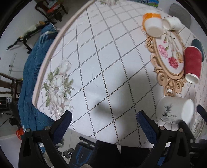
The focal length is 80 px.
Not the pixel distance, the real one: how far is point (x=143, y=80) from point (x=157, y=99)?
Answer:
About 66 mm
How far from the camera would you say point (x=137, y=47) is?
Answer:
About 200 mm
What depth would a depth sensor at the camera report for point (x=100, y=78)?
Answer:
About 204 mm
